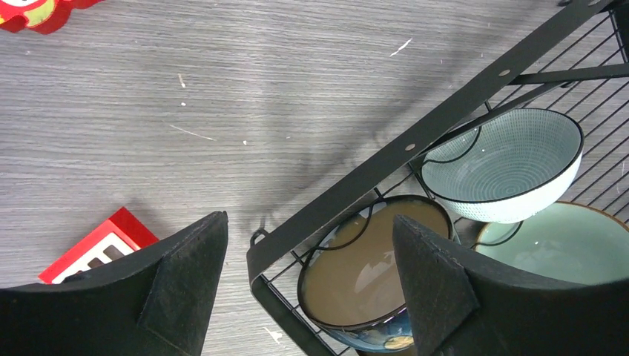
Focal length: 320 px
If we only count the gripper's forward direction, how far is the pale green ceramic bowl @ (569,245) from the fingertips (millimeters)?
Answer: 55 millimeters in the pointing direction.
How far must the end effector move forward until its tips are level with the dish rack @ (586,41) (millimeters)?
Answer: Something like 230 millimeters.
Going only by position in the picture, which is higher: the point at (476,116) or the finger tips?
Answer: The point at (476,116) is higher in the picture.
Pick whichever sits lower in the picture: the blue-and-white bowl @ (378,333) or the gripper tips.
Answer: The blue-and-white bowl @ (378,333) is lower in the picture.
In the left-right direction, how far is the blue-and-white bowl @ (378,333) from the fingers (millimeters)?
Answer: Around 40 millimeters right.
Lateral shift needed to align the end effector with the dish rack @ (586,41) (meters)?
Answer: Looks like 0.277 meters right.
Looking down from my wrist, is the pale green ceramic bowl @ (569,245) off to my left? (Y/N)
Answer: N
